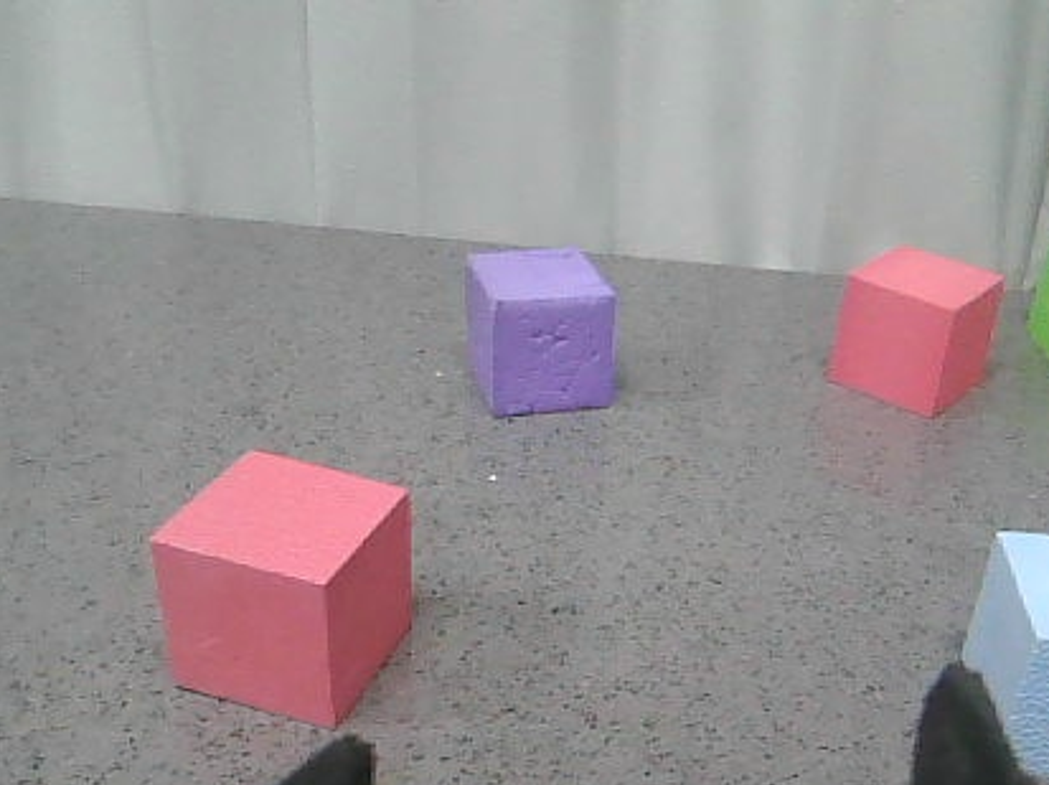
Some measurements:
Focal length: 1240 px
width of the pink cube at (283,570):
92 millimeters
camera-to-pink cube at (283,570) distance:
385 millimeters
